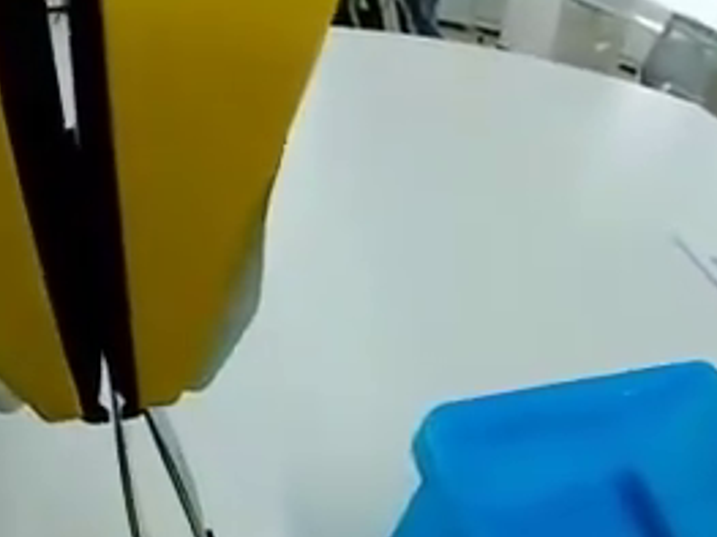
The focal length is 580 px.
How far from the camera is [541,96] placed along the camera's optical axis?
58.2cm

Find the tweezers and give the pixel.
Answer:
(197, 513)

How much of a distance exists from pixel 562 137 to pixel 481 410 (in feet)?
1.350

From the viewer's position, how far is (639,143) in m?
0.544

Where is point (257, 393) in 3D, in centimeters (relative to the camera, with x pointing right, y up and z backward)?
(-3.3, -4.2, -18.7)

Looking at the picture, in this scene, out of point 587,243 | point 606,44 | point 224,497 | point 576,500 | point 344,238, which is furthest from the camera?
point 606,44

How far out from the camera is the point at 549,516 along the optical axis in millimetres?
168

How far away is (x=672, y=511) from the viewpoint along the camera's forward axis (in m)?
0.170

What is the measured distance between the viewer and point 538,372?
0.743 feet

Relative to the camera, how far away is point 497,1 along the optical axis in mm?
4167

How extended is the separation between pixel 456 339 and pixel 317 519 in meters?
0.103

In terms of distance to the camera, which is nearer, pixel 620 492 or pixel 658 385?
pixel 658 385

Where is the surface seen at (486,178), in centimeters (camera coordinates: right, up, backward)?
(8.5, 5.9, -37.0)

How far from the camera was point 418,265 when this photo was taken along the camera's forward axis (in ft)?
0.885

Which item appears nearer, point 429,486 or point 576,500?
point 429,486

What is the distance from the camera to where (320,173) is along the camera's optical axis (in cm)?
32.9

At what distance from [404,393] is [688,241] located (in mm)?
298

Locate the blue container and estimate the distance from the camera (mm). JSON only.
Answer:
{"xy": [519, 486], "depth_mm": 158}
